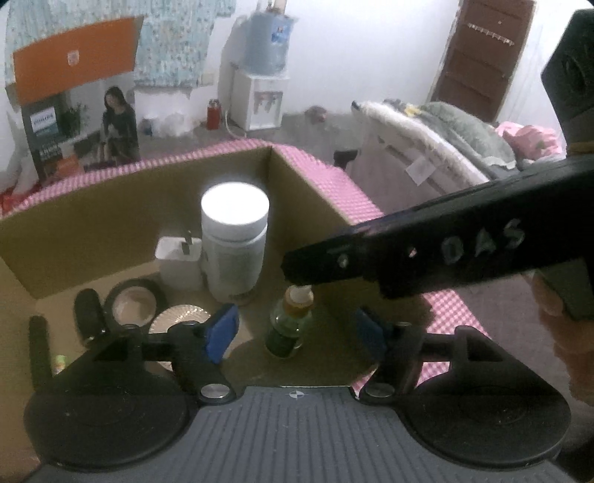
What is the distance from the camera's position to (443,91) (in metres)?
2.26

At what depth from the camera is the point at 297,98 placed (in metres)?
1.72

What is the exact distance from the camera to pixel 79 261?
0.21m

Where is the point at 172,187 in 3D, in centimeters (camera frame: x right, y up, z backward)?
(-11.2, 5.2, -22.7)

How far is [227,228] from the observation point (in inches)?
7.17

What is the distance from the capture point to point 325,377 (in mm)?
219

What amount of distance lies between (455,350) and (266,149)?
237 millimetres

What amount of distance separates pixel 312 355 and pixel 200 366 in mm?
174

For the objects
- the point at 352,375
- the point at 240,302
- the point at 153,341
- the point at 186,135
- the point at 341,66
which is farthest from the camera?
the point at 341,66

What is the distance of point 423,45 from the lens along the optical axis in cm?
184.4

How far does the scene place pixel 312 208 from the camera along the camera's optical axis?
0.23 metres

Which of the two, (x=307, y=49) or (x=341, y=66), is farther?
(x=341, y=66)

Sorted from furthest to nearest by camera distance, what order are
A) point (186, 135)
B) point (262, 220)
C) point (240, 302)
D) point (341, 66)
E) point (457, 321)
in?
point (341, 66) → point (186, 135) → point (457, 321) → point (240, 302) → point (262, 220)

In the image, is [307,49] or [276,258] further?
[307,49]

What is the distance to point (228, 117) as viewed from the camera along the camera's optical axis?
155.4 cm

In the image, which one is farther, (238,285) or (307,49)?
(307,49)

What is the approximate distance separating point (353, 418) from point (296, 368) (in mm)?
182

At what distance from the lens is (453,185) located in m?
0.50

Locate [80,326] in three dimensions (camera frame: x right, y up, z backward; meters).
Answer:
(-0.196, -0.072, -0.188)

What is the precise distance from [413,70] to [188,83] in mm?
1927

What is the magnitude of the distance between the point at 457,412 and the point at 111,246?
279 mm

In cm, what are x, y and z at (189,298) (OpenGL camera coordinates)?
(-10.3, -4.9, -24.7)

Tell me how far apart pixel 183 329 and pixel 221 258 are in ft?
0.36
